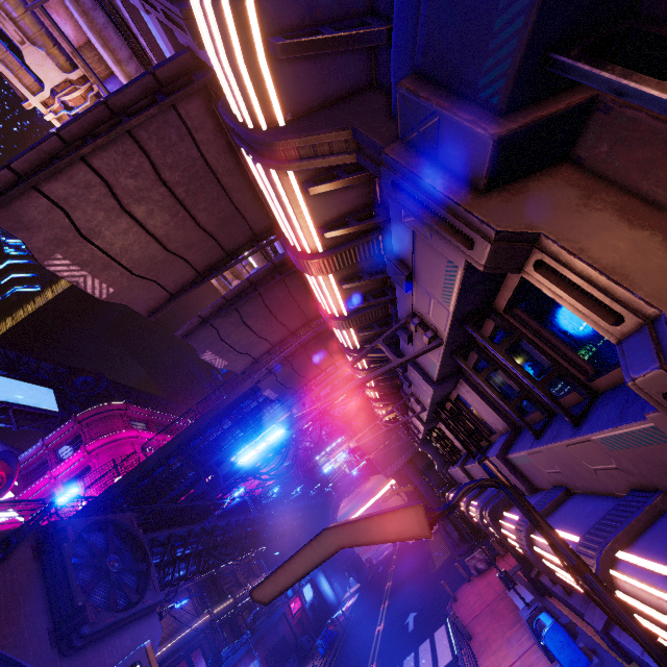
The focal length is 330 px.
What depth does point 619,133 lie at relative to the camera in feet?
5.63

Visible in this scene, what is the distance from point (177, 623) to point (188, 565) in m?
18.1

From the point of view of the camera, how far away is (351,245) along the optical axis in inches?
168

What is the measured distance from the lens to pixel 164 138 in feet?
19.1

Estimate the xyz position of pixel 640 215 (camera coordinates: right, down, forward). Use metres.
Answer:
(1.64, -0.63, 1.78)

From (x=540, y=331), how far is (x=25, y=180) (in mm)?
7439

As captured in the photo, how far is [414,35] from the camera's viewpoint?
2008mm

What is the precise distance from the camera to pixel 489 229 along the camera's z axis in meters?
1.92

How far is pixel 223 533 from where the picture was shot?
26203 millimetres

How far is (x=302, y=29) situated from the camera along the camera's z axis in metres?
2.32

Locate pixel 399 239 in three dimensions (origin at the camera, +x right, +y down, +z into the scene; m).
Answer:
(0.73, -1.03, 3.65)

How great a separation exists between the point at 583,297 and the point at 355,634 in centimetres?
3647

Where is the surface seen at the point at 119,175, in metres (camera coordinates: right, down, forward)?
(-3.76, -2.77, 5.85)

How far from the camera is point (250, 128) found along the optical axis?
9.50 feet

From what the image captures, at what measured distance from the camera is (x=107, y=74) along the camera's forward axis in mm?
9781

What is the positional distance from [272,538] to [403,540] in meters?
40.5

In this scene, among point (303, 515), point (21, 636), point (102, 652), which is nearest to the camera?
point (21, 636)

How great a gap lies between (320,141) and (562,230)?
194 centimetres

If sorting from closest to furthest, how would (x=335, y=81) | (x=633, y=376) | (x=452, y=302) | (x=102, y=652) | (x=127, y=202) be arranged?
1. (x=633, y=376)
2. (x=335, y=81)
3. (x=452, y=302)
4. (x=127, y=202)
5. (x=102, y=652)

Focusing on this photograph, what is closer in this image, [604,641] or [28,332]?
[604,641]

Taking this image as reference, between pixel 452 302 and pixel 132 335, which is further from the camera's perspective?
pixel 132 335

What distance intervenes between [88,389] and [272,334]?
46.0m

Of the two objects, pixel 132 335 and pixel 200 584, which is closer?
pixel 200 584
